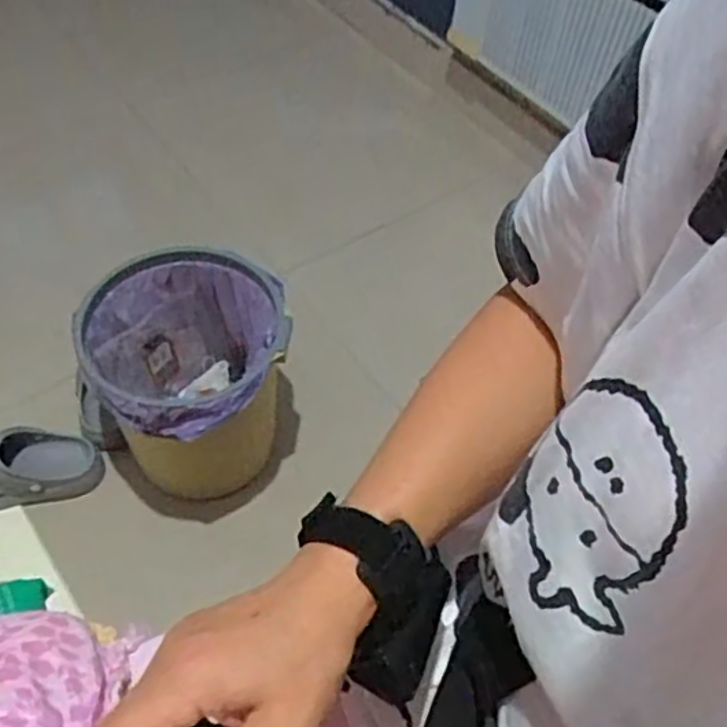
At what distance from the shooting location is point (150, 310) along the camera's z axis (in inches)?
41.12

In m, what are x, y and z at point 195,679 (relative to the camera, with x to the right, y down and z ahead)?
(-0.067, 0.126, 0.308)

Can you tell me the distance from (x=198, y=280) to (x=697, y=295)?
34.20 inches

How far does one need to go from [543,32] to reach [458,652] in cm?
132.7

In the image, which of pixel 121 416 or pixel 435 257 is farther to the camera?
pixel 435 257

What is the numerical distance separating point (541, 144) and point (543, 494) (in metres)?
1.356

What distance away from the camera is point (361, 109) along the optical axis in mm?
1737

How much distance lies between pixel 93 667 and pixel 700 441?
349 mm

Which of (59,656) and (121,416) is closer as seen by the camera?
(59,656)

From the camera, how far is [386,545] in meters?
0.358

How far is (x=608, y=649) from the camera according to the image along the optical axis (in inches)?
12.47

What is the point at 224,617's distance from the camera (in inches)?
13.14

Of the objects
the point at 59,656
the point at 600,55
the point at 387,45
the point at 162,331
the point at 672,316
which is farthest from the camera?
the point at 387,45

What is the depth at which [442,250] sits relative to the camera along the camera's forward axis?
1.573 metres

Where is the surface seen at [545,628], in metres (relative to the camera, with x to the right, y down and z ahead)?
(0.078, 0.114, 0.340)

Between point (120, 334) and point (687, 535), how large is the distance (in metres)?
0.860

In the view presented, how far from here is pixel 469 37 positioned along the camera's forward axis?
1.550 metres

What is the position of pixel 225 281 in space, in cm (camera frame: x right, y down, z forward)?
(-18.9, -11.1, 107.7)

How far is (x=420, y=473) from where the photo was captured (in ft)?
1.258

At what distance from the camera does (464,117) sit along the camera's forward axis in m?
1.602

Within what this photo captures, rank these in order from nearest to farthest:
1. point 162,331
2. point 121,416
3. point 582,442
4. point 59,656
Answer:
point 582,442, point 59,656, point 121,416, point 162,331

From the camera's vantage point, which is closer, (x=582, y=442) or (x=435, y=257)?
(x=582, y=442)

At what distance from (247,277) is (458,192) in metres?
0.651
